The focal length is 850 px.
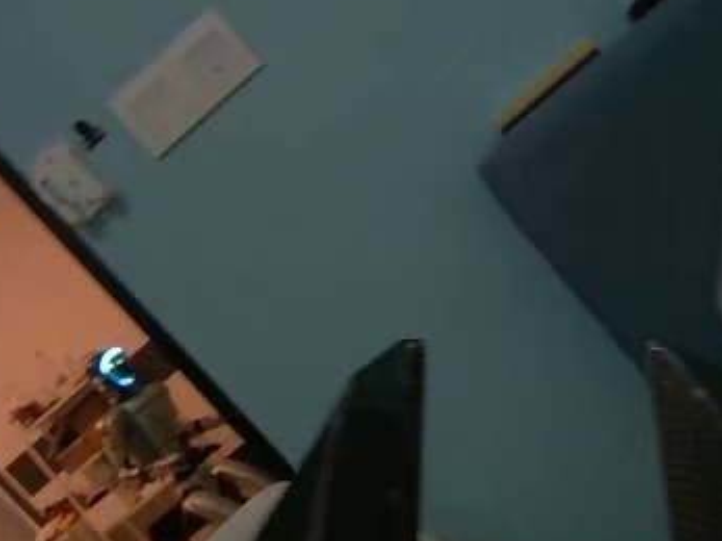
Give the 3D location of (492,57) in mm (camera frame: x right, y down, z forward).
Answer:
(144, -234, 920)

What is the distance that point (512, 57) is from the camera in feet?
3.006

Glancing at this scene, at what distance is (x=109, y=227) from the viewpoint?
40.73 inches

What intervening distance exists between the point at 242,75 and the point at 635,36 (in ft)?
1.425

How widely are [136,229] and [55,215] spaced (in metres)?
0.098

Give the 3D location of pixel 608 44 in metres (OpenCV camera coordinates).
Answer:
(0.269, -0.246, 0.897)

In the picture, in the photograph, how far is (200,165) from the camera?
1002 millimetres

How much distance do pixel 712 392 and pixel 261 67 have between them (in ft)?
3.042

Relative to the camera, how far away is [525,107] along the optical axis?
0.921 m

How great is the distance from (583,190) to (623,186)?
0.040 meters

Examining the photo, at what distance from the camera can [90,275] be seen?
1.070m

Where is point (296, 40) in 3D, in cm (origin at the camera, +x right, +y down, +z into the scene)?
(-7.1, -25.5, 95.5)

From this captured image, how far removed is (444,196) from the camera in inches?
37.56

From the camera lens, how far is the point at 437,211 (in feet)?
3.142

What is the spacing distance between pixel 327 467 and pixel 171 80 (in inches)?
37.79

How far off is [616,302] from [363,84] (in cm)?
36.9

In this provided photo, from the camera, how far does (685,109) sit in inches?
31.39

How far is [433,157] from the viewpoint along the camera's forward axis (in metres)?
0.949
